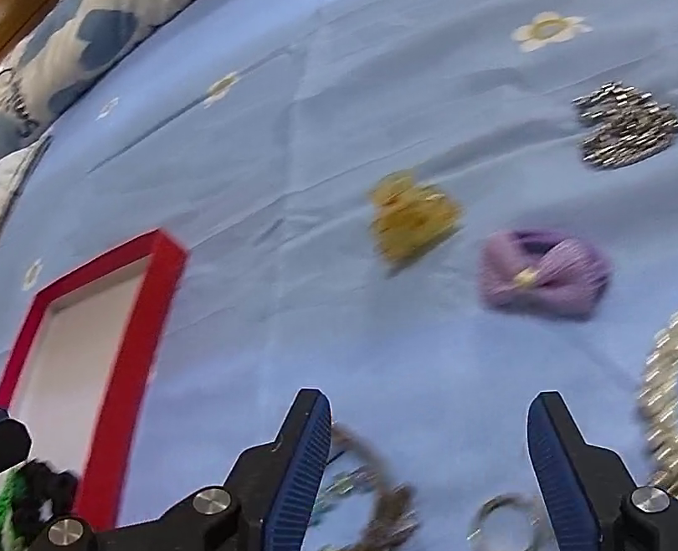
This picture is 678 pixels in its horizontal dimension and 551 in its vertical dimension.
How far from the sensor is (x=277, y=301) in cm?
27.5

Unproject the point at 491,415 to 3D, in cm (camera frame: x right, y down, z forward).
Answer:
(5.4, 5.1, 17.5)

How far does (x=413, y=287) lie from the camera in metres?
0.229

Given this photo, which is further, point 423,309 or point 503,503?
point 423,309

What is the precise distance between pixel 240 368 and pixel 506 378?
0.462ft

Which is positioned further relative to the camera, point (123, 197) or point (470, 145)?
point (123, 197)

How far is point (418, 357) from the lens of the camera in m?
0.207

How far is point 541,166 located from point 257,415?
17.9 centimetres

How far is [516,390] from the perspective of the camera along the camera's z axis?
174 mm

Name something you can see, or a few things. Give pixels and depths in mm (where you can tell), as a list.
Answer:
- thin metal ring [503, 530]
- fuzzy purple bow [541, 273]: 176 mm

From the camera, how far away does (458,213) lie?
0.770ft

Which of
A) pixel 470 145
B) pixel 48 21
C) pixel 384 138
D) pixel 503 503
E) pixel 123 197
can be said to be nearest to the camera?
pixel 503 503

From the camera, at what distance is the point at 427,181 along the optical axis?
26.2 centimetres

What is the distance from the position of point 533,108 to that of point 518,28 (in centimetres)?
8.5

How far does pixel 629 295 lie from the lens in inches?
6.62

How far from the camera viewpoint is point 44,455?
336 millimetres

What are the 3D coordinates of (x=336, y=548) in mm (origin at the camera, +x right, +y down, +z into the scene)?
(-4, 104, 178)

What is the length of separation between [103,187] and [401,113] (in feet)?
1.286
